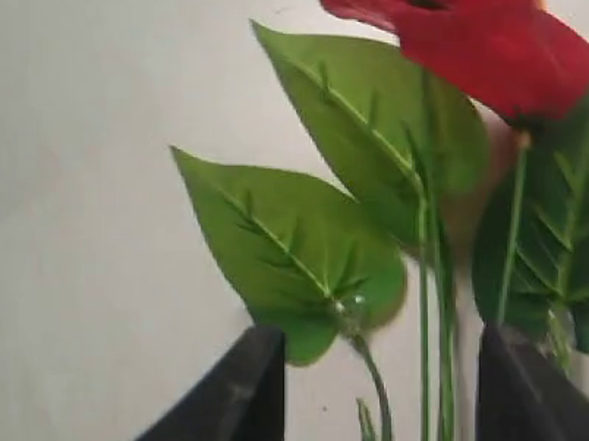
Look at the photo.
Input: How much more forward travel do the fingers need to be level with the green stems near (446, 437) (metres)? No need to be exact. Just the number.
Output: 0.13
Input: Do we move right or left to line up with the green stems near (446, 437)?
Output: right
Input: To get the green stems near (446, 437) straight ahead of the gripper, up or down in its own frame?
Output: down
